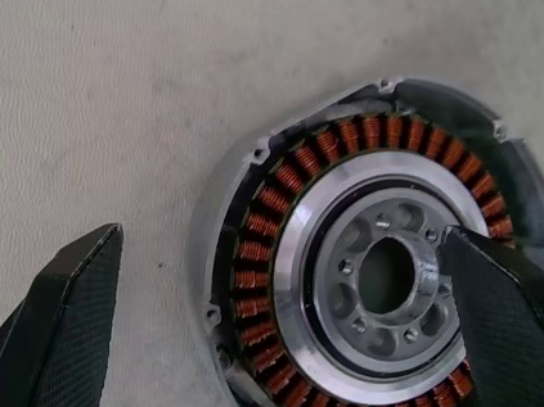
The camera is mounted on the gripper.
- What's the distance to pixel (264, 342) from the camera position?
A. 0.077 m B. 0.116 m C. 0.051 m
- B.
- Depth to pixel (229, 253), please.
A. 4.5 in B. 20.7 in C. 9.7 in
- A.
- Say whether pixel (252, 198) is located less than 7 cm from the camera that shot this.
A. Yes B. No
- B.
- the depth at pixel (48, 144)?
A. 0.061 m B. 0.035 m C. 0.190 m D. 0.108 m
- D.
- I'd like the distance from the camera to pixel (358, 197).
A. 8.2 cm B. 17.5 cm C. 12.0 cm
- C.
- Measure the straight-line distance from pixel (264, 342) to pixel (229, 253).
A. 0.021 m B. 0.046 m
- A.
